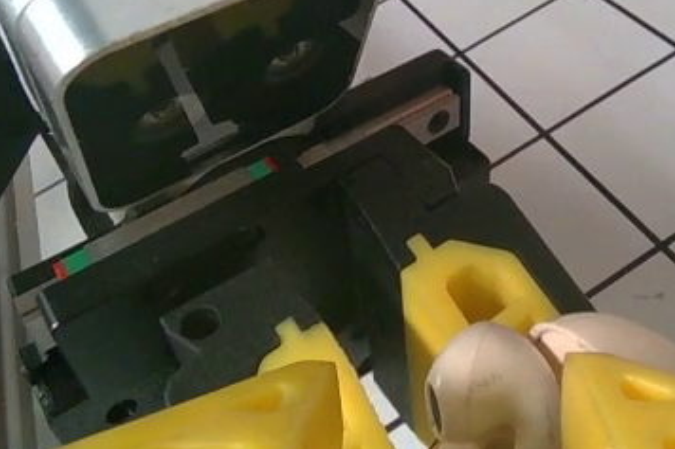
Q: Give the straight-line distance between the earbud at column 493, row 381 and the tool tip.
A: The gap is 8 mm.
